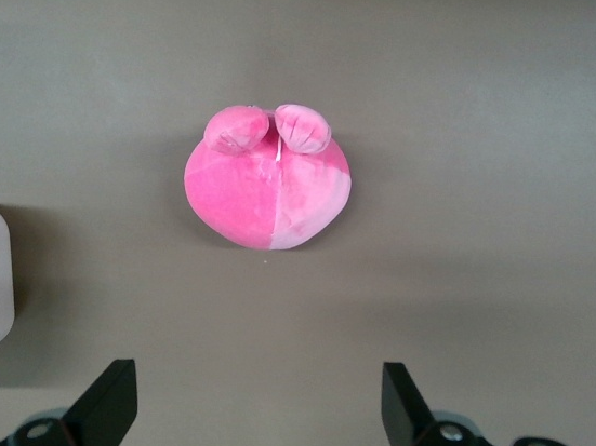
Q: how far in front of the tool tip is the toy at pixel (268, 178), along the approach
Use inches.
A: approximately 9.9in
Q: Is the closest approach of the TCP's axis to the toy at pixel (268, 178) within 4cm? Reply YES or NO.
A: NO
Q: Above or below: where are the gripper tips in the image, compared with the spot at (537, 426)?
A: above
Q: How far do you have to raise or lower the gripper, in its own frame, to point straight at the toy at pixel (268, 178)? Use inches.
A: 2.8in up
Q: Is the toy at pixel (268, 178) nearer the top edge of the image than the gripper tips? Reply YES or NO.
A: YES
